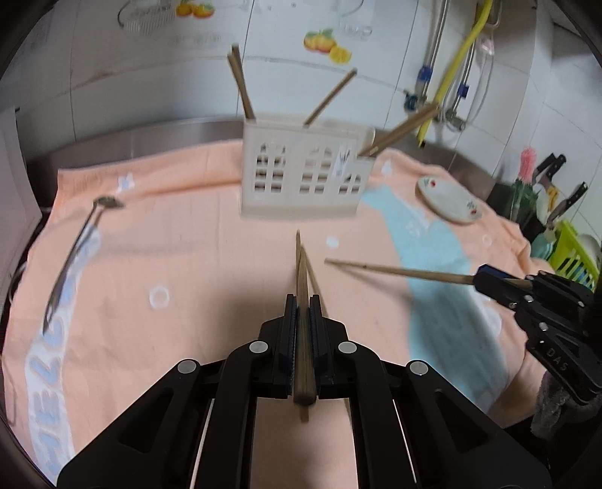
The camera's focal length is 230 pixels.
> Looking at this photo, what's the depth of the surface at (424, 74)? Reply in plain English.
It's 35.8 centimetres away.
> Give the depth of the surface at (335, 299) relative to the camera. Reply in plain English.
It's roughly 25.4 centimetres from the lens.
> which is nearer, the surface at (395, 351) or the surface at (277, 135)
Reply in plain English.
The surface at (395, 351), it seems.
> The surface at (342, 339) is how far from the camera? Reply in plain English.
Somewhere near 8.6 centimetres.
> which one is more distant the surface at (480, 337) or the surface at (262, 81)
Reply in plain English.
My answer is the surface at (262, 81).
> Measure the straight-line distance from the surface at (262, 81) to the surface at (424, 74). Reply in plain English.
Estimated: 35.4 centimetres.
